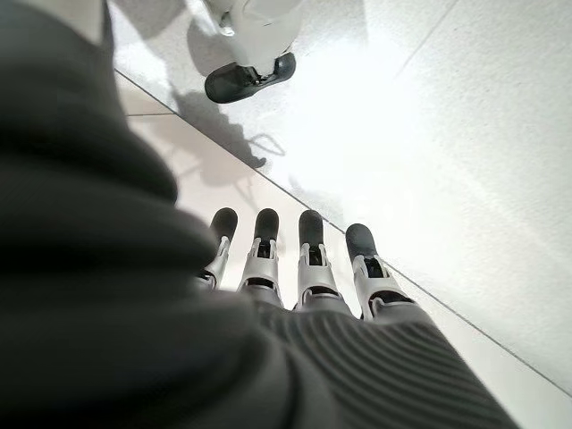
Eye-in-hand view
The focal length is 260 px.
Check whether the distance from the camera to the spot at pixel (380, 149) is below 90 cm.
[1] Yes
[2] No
1
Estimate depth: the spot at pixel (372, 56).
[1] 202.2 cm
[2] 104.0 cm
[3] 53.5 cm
3
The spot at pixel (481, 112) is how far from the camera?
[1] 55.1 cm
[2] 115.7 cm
1
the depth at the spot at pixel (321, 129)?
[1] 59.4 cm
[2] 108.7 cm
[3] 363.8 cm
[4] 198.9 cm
1
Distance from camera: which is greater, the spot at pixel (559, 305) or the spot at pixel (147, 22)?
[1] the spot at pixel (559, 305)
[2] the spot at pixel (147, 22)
1
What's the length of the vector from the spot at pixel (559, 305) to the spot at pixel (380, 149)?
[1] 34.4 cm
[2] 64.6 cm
2
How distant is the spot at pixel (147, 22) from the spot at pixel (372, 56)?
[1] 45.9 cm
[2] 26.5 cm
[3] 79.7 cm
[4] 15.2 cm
1
